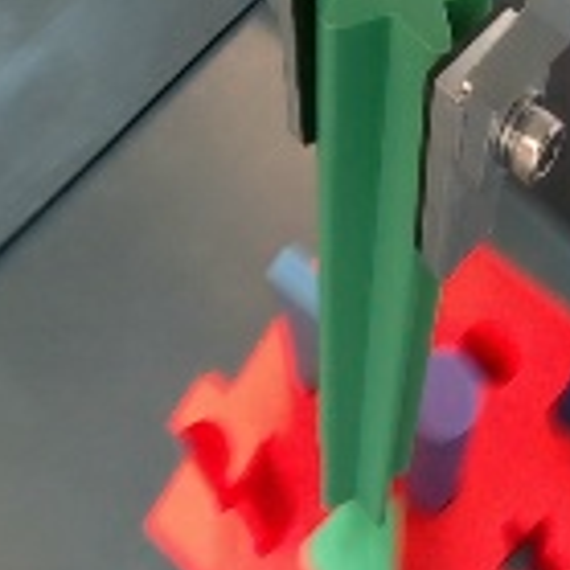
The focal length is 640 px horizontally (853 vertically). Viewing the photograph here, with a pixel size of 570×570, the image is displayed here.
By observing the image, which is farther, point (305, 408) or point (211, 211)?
point (211, 211)

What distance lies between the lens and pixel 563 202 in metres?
0.458

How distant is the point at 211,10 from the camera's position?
22.54 inches

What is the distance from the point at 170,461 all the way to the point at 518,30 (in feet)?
1.246

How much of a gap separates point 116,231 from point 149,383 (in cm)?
10.5

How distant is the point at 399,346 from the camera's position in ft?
0.532

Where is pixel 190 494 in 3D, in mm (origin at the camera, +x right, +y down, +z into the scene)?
(-54, 92, 383)

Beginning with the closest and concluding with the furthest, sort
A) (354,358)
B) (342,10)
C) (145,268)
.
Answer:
1. (342,10)
2. (354,358)
3. (145,268)

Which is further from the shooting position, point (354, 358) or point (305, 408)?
point (305, 408)

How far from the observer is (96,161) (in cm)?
54.7

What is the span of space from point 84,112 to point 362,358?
41.9cm

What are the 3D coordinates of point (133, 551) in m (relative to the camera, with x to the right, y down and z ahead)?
(-0.097, 0.130, 0.427)

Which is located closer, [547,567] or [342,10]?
[342,10]

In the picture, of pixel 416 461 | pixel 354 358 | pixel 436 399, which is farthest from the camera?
pixel 416 461

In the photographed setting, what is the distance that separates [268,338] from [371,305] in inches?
9.89

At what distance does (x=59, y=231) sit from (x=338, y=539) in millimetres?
348

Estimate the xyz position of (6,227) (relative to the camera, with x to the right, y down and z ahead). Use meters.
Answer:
(-0.213, -0.033, 0.520)

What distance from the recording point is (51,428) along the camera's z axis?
466 mm

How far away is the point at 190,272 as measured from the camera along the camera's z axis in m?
0.498

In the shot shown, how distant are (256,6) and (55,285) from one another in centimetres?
25.6

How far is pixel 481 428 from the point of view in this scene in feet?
1.225

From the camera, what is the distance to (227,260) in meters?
0.497

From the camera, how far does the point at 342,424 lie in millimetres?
199
